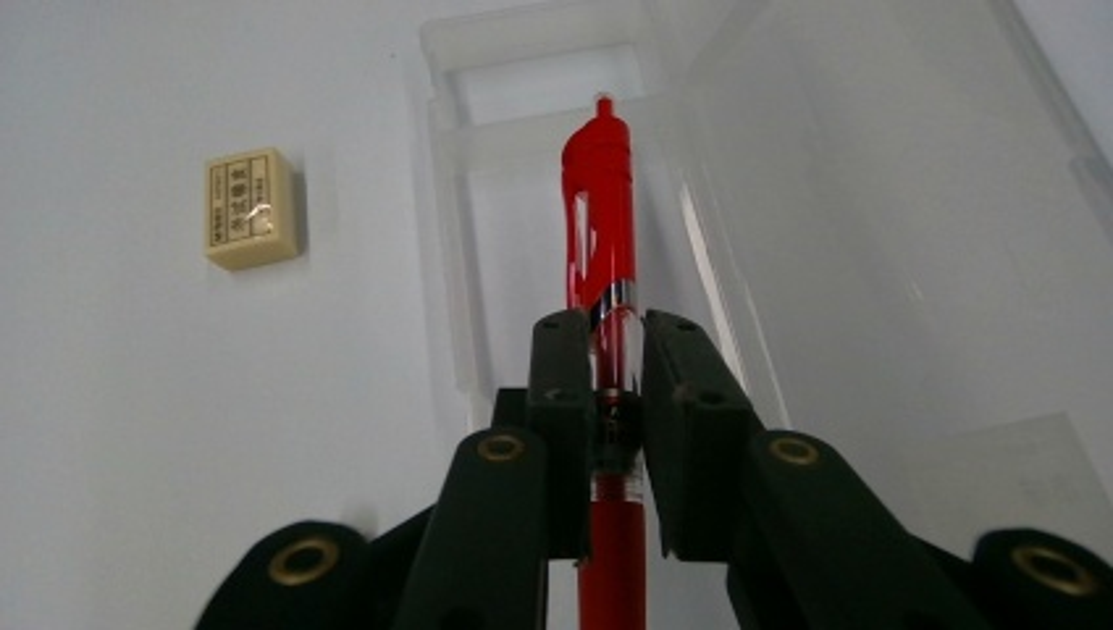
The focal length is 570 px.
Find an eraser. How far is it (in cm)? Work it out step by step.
Pixel: (248, 206)
Opposite edges: (250, 154), (255, 267)
Span in pixels = sqrt((255 - 250)^2 + (267 - 154)^2) = 113 px
Real span ≈ 3.4 cm
Distance = focal length * real span / span in pixels = 570 * 3.4 / 113 = 17.2 cm
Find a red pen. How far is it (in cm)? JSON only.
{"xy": [599, 224], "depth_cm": 10.2}
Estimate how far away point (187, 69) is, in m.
0.20
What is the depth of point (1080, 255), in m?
0.16
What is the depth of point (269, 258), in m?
0.17
